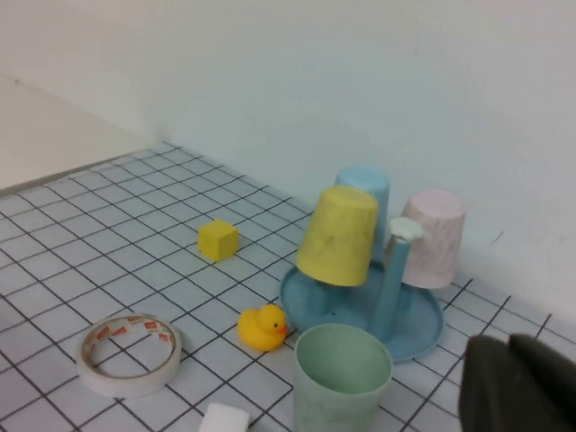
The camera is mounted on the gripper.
Which of the rubber duck or the tape roll would leave more free room in a box after being packed? Format: JSON
Answer: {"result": "the rubber duck"}
Is the tape roll neither right of the centre nor in the exact middle of the photo? Format: JSON
Answer: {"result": "yes"}
If only a small saucer is free to put one down on, which would fit on it less easily, the tape roll or the rubber duck? Format: JSON
Answer: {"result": "the tape roll"}
Numbering the items starting from the image's left edge, which gets number 1, the cup or the small yellow cube at column 219, row 236? Format: JSON
Answer: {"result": "the small yellow cube"}
If you extend the line from the cup through the tape roll beyond the tape roll, does it keep heading left or right horizontally? Format: JSON
Answer: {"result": "left"}
If a horizontal line swept up the image from its bottom edge, which would it touch first, the small yellow cube at column 219, row 236 or the tape roll? Format: JSON
Answer: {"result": "the tape roll"}
